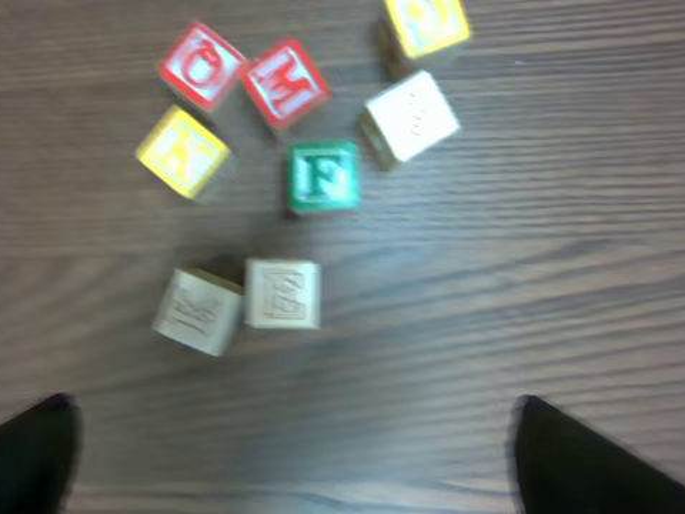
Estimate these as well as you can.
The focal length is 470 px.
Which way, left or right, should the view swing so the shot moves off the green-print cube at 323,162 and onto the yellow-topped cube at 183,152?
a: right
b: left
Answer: b: left
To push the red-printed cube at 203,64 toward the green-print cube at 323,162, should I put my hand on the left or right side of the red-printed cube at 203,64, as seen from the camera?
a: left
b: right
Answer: a: left
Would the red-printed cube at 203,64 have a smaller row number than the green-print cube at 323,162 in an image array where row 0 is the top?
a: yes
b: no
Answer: a: yes
